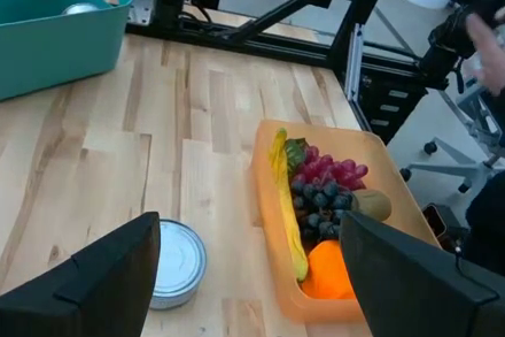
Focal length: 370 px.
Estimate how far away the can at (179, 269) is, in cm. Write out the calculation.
Actual span ≈ 8.0 cm
Edge pixels: (175, 306), (185, 225)
Apparent span = √((185 - 175)² + (306 - 225)²) = 82 px
Distance from the camera = focal length × actual span / apparent span = 370 × 8.0 / 82 = 36.1 cm
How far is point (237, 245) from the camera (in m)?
0.433
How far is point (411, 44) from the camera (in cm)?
331.4
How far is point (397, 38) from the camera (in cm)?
333.8
